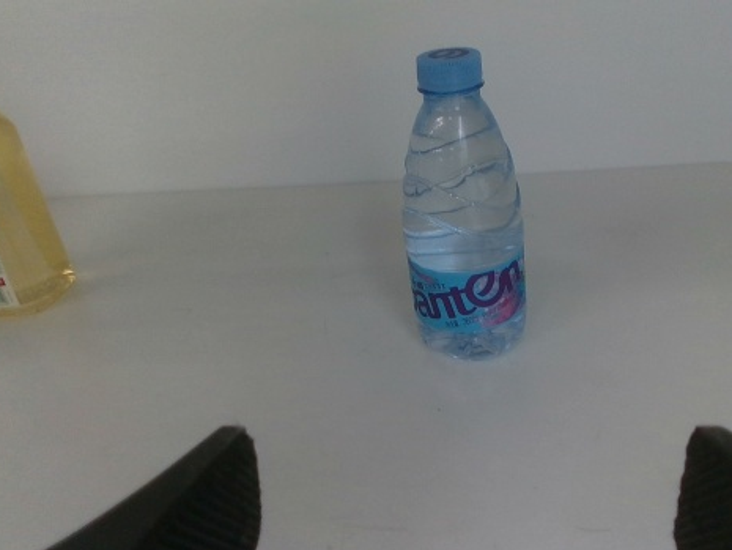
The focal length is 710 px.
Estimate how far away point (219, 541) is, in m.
0.100
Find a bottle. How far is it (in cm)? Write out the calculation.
Location: (462, 222)
Edges: (452, 48), (470, 358)
Size in the image = √((470 - 452)² + (358 - 48)²) = 311 px
Physical size ≈ 16.7 cm
Depth = focal length · physical size / size in the image = 710 · 16.7 / 311 = 38.1 cm
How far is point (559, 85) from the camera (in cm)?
59.3
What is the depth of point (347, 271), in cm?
51.8
